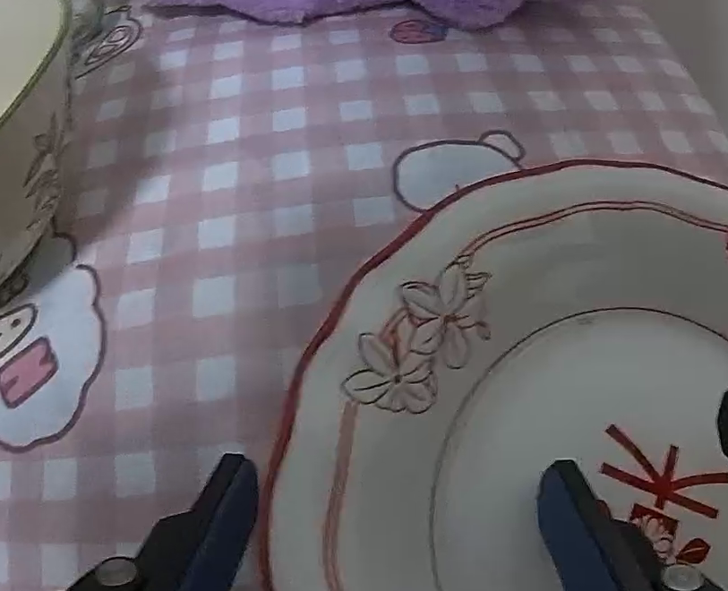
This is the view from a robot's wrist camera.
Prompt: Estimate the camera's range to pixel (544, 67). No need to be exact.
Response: 203 mm

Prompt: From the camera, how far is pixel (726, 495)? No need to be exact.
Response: 114 mm

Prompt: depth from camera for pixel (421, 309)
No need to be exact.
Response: 118 mm

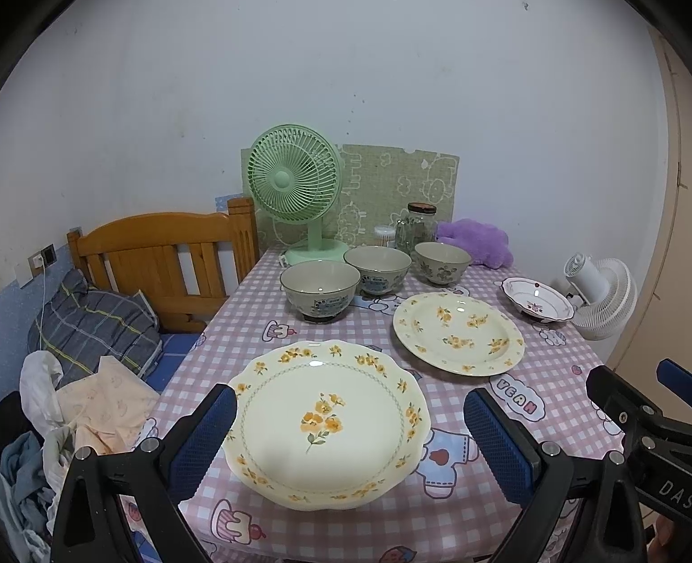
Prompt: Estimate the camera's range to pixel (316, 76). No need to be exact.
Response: 576 mm

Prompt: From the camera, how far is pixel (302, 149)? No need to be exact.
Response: 468 mm

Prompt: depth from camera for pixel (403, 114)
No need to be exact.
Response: 616 mm

